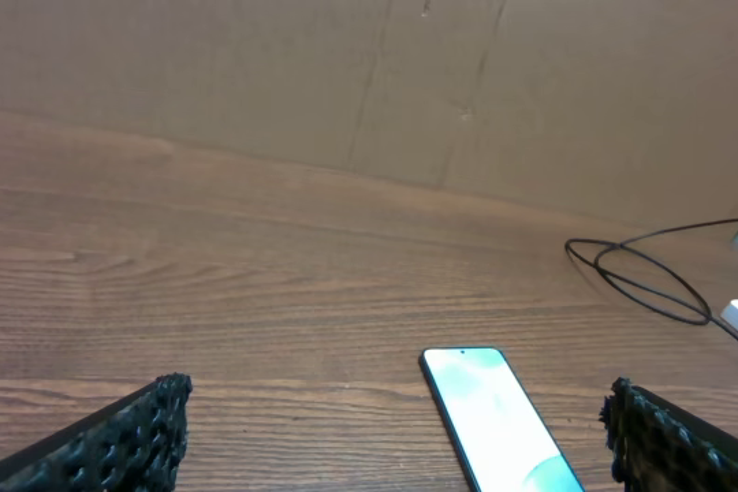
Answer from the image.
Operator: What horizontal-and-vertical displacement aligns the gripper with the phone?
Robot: right 7.1 cm; down 18.0 cm
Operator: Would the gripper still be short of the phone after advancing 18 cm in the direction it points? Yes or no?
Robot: no
